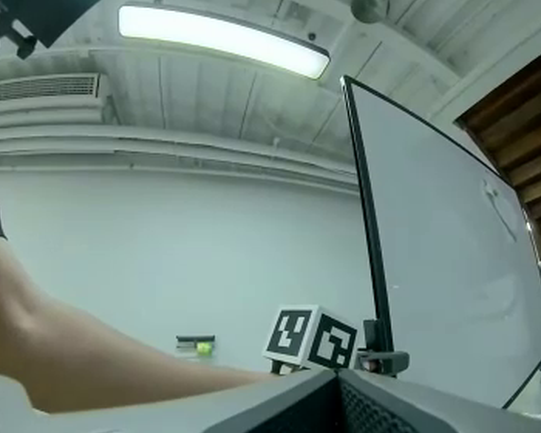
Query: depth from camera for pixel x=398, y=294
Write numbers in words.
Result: thirty-one centimetres
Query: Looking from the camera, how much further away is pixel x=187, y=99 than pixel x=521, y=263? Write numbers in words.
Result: one hundred thirty-seven centimetres
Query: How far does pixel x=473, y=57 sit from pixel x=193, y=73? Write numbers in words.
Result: two hundred centimetres
